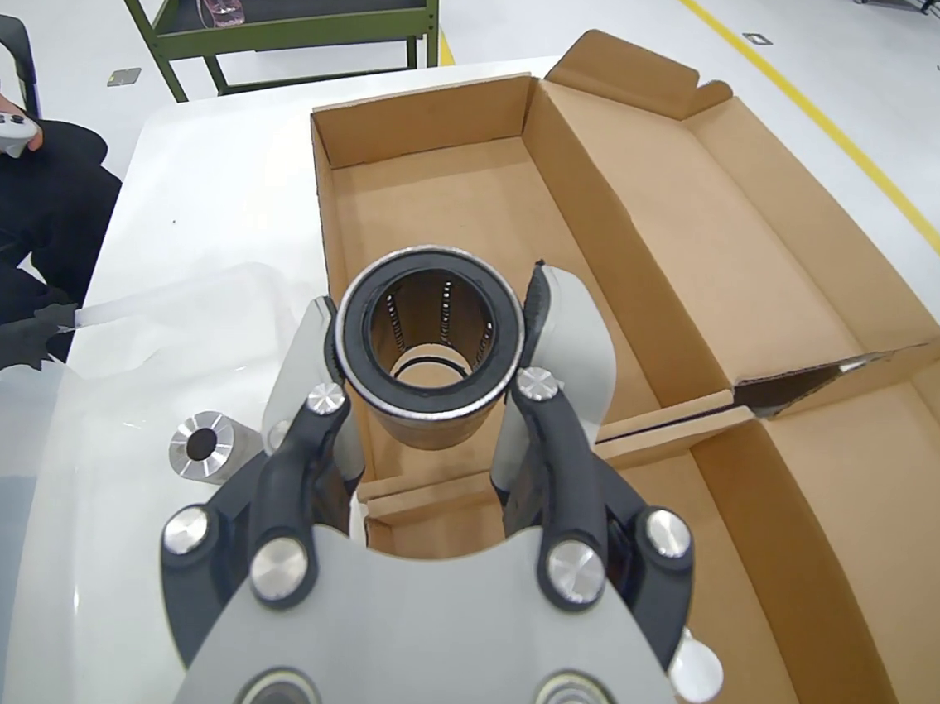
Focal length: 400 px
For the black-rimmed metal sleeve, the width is 0.052 meters.
